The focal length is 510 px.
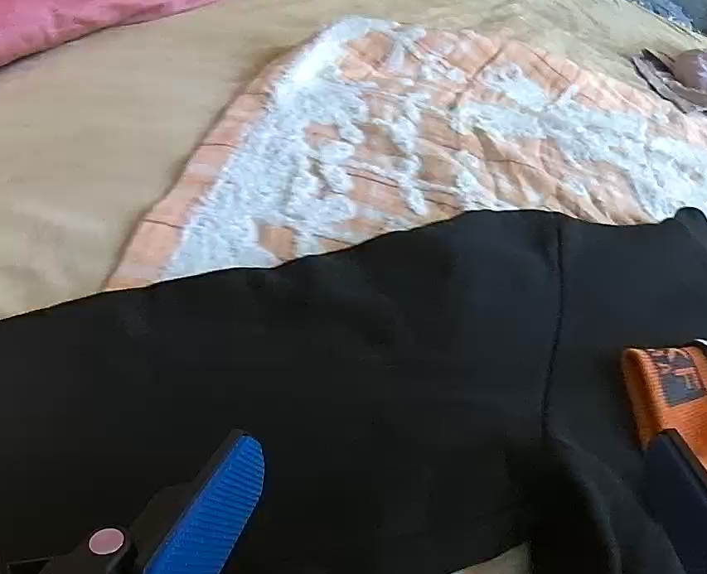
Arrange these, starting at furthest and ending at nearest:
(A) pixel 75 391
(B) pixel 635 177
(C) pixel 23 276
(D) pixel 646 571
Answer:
(B) pixel 635 177
(C) pixel 23 276
(A) pixel 75 391
(D) pixel 646 571

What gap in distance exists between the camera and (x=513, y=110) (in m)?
0.386

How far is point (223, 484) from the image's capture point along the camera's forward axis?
0.321 feet

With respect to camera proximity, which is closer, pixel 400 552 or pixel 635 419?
pixel 400 552

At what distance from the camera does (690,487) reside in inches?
3.06

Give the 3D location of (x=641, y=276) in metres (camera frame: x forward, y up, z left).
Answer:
(0.239, 0.007, -0.151)

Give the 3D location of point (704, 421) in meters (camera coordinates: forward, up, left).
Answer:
(0.176, -0.058, -0.149)

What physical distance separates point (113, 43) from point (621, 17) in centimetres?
110.7

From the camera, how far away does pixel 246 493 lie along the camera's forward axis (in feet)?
0.358

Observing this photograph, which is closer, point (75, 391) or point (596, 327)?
point (75, 391)

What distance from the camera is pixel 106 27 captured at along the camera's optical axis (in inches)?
16.84

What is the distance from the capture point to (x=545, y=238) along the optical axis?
243 millimetres

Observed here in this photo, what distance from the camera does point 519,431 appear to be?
0.164m

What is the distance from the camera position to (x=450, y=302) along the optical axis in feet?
0.670

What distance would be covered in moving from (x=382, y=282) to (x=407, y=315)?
1.9 cm

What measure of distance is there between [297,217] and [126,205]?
0.297 ft

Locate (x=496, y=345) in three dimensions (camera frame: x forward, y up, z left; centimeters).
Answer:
(19.4, -2.3, -5.6)

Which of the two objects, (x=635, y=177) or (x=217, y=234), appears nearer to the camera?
(x=217, y=234)

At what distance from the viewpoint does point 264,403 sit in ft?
0.554

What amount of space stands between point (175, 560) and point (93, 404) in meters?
0.103

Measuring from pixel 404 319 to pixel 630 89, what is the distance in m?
0.473

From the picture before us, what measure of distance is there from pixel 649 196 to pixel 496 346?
0.235 meters

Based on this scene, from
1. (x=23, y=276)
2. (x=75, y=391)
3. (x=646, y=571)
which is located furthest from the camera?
(x=23, y=276)
